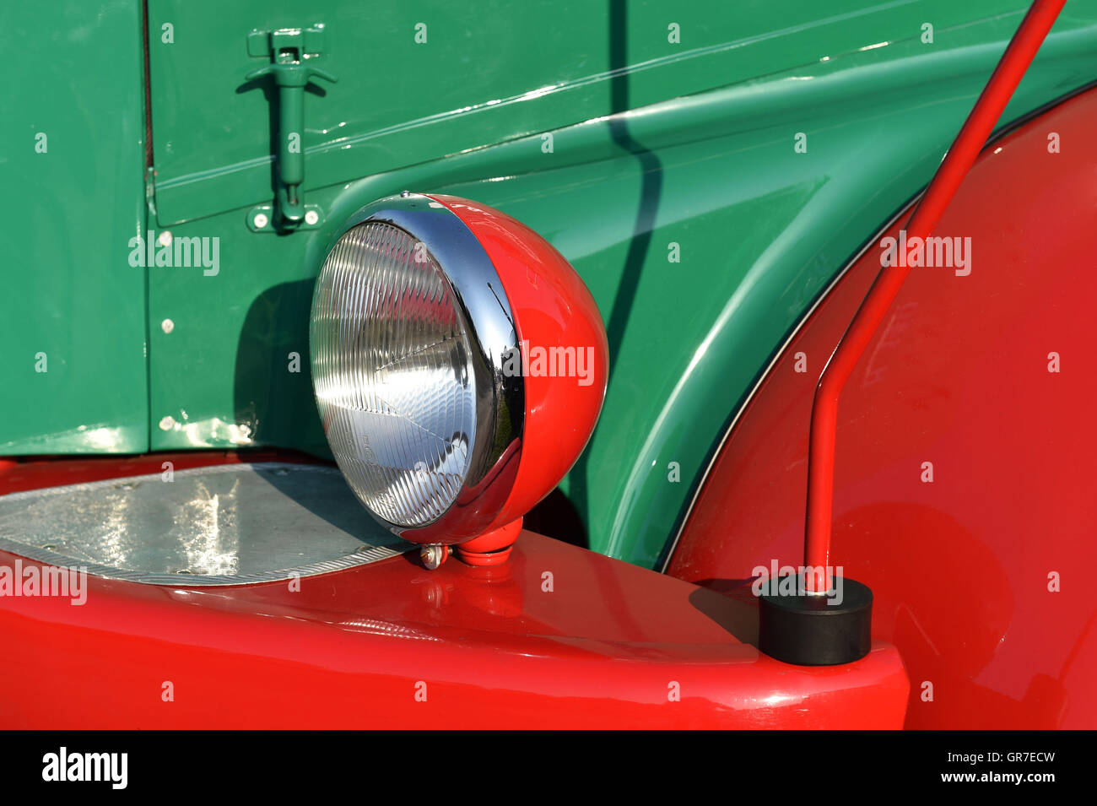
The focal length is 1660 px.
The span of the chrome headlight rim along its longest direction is 207 mm.
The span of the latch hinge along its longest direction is 157 mm.
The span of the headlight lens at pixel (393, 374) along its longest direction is 198 mm.
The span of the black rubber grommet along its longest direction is 69 mm.
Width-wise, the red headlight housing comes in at 235 mm.
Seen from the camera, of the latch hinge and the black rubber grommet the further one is the latch hinge.
